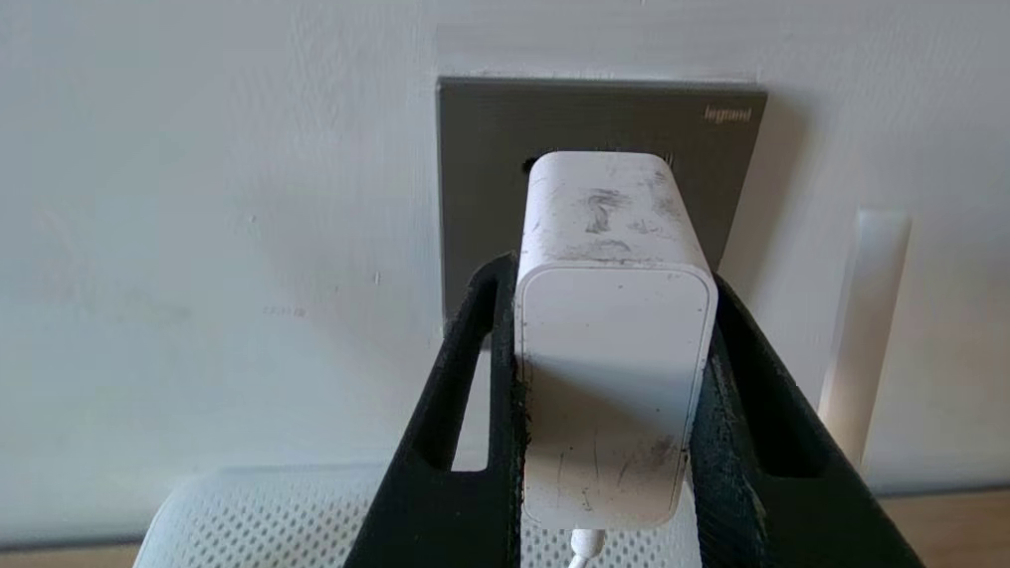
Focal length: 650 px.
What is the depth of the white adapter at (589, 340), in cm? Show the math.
Actual size ~ 3.0 cm
Endpoints: (514, 340), (709, 340)
Size in pixels = 709 - 514 = 195 px
Distance = focal length * actual size / size in pixels = 650 * 3.0 / 195 = 10.0 cm
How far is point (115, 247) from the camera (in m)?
0.191
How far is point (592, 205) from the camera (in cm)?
10.9
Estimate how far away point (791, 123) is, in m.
0.194
